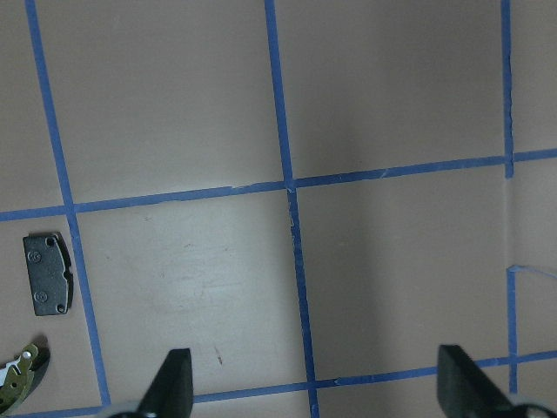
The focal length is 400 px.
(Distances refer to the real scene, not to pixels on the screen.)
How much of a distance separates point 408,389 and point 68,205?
1.455 feet

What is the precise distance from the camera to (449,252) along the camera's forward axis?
458 mm

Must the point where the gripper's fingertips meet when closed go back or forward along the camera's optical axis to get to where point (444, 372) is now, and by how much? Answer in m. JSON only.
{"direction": "back", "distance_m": 0.021}

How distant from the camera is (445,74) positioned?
0.429m

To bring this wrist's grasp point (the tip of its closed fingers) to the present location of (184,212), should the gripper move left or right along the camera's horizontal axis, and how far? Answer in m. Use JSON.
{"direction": "left", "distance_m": 0.119}

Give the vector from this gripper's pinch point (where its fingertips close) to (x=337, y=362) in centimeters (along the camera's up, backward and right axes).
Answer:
(-12.1, -31.4, 5.4)

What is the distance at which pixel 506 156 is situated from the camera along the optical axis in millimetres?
444

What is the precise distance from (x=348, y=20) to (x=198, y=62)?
16.1 centimetres

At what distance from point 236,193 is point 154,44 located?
0.175 meters

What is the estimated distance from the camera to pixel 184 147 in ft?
1.419

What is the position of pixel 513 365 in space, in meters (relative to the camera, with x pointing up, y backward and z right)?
(-0.185, -0.480, 0.277)

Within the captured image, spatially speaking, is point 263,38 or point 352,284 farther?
point 352,284

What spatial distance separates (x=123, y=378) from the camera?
46.9 cm

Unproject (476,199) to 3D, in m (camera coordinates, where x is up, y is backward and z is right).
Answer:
(0.012, -0.450, 0.218)

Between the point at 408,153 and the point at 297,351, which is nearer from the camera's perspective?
the point at 408,153

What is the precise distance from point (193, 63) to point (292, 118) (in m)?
0.118

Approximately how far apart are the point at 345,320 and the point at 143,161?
0.287 meters

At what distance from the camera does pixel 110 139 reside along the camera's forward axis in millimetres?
429

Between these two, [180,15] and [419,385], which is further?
[419,385]

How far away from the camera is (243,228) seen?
0.447m

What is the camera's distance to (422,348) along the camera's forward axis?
474 millimetres

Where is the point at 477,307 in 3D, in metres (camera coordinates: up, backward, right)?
(-0.113, -0.469, 0.228)

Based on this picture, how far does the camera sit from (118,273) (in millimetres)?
451

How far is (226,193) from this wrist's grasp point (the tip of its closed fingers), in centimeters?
30.0

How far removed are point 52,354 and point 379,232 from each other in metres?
0.398
